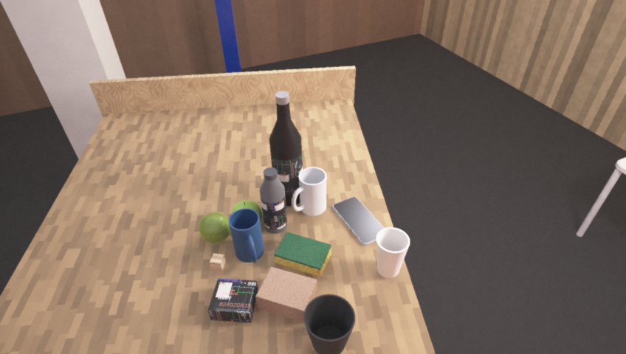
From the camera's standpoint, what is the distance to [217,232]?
90.6cm

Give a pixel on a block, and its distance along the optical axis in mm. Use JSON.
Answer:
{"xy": [217, 262], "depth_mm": 873}

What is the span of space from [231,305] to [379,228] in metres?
0.39

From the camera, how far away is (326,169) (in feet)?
3.77

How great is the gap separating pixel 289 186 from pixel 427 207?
1404 millimetres

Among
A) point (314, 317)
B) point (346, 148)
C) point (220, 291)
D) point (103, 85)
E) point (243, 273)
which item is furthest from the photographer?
point (103, 85)

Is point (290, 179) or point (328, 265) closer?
point (328, 265)

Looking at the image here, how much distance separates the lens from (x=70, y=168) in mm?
2525

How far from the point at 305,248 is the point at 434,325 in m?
1.06

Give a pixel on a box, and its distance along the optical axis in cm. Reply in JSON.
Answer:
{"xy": [286, 293], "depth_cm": 79.1}

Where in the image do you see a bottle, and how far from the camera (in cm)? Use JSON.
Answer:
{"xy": [286, 148], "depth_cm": 91.9}

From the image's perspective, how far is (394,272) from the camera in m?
0.85

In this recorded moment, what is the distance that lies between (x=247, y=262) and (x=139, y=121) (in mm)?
741

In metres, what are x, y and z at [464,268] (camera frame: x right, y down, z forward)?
(0.715, 0.433, 1.899)

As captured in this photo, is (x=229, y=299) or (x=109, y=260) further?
(x=109, y=260)

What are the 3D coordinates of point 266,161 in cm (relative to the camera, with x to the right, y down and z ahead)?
(-13.5, -4.4, 118.1)

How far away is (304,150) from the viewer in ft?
4.00

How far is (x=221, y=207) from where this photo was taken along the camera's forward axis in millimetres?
1038

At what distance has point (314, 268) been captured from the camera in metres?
0.86

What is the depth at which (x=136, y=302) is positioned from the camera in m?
0.83

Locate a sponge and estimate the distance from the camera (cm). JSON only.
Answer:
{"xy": [303, 254], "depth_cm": 87.9}
